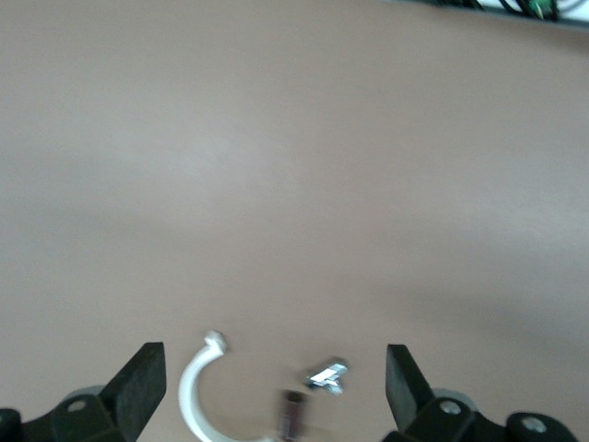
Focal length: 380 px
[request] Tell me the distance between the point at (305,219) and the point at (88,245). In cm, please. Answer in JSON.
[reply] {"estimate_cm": 32.1}
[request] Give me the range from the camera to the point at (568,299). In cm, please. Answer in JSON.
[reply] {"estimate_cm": 48.1}
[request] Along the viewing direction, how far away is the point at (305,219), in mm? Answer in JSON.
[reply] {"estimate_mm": 512}
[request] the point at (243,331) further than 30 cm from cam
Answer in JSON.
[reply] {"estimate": true}
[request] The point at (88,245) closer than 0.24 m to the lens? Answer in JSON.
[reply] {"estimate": false}
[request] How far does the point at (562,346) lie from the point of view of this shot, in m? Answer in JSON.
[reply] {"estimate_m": 0.486}
